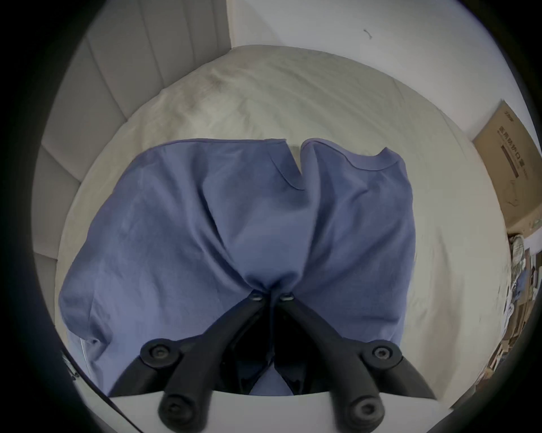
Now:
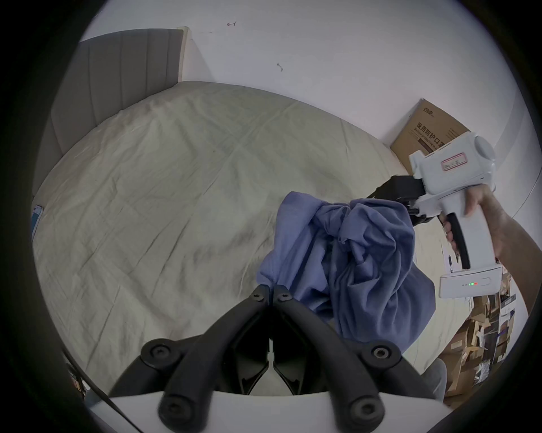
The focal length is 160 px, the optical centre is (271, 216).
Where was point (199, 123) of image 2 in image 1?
[339, 119]
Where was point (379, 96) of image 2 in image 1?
out of view
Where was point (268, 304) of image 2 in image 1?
on the gripper
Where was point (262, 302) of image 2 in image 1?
on the gripper
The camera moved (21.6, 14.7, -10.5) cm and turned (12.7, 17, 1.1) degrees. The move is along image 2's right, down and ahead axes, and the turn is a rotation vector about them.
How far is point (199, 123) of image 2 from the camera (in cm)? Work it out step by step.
In image 1: (339, 119)
Lens distortion: too large to triangulate
Depth by eye ≈ 33.7 cm
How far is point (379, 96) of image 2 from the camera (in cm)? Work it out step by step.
In image 1: out of view, so can't triangulate
Depth by eye ≈ 64.9 cm
